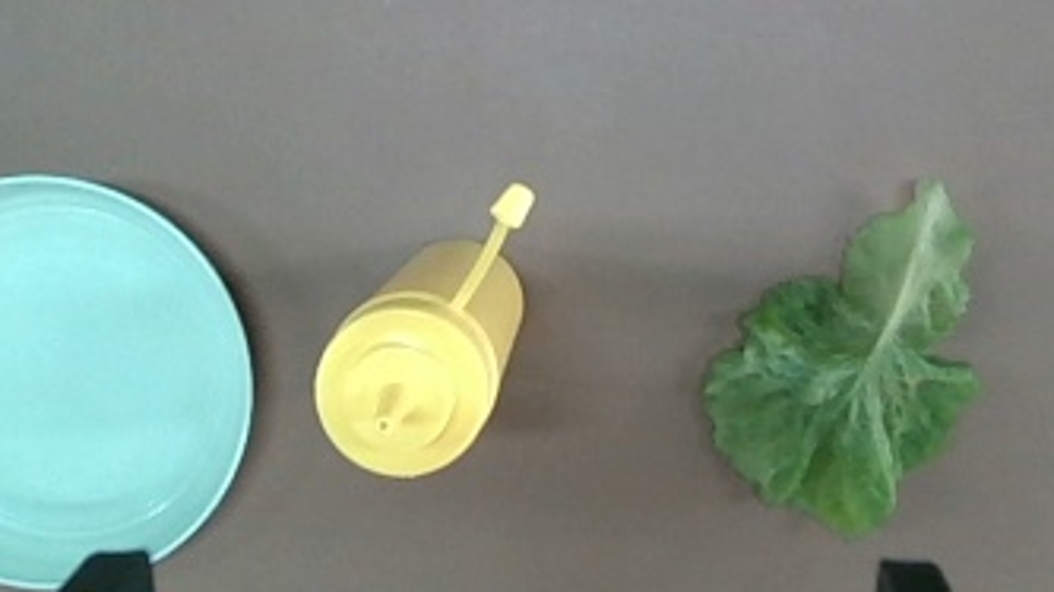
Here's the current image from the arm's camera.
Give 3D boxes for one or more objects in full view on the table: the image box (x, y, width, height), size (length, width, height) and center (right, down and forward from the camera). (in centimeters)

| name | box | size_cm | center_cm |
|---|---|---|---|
| yellow squeeze bottle | [317, 184, 218, 294] | [8.8, 6.2, 17.7] | [-2.5, 0.8, 51.3] |
| green lettuce leaf | [703, 184, 275, 351] | [15.9, 10.9, 2.2] | [16.1, 3.1, 58.3] |

